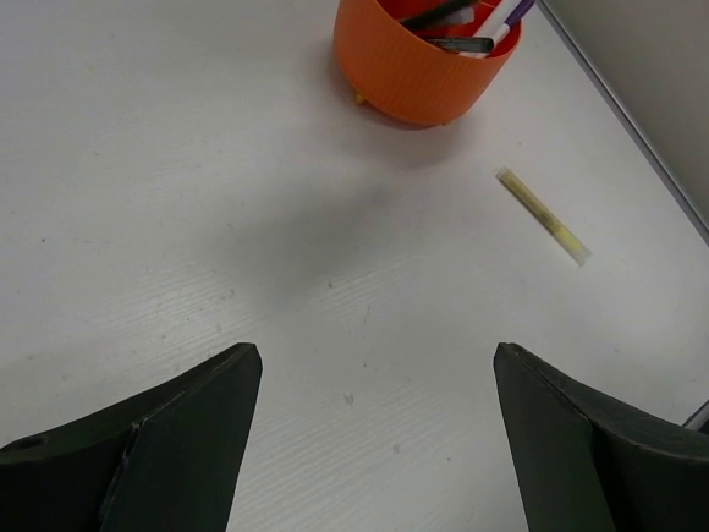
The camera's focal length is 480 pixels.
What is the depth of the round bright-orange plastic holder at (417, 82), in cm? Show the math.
True span ~ 13.7 cm
Edge pixels: (334, 38), (491, 80)
Span in pixels = sqrt((491 - 334)**2 + (80 - 38)**2) = 163 px
Distance = focal length * true span / span in pixels = 480 * 13.7 / 163 = 40.3 cm
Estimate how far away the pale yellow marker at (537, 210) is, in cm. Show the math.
True span ~ 12.0 cm
Edge pixels: (499, 171), (585, 259)
Span in pixels = sqrt((585 - 499)**2 + (259 - 171)**2) = 123 px
Distance = focal length * true span / span in pixels = 480 * 12.0 / 123 = 46.8 cm
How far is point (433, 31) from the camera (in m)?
0.375
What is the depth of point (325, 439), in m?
0.307
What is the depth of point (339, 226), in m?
0.373
